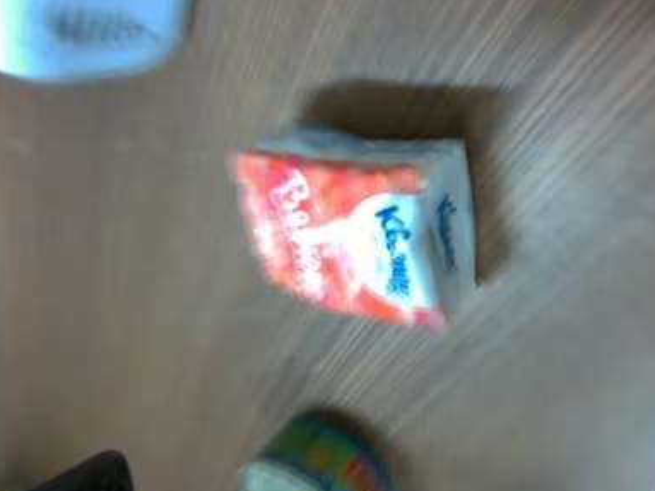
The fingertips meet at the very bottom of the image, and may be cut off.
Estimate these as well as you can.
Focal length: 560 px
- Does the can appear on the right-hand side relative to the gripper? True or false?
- False.
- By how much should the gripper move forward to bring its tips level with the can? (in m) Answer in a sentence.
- I'd say 0.110 m.
